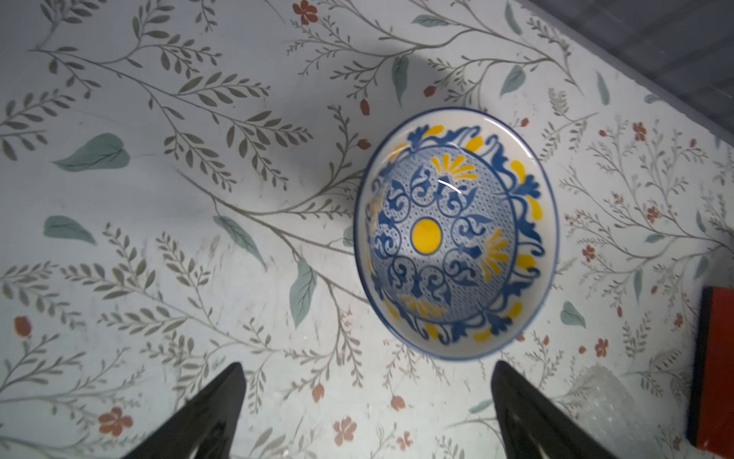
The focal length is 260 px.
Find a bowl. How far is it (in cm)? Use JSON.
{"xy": [457, 215], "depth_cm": 18.4}
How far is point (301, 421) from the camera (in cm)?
16.6
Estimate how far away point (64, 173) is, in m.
0.136
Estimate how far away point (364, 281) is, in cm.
11.9
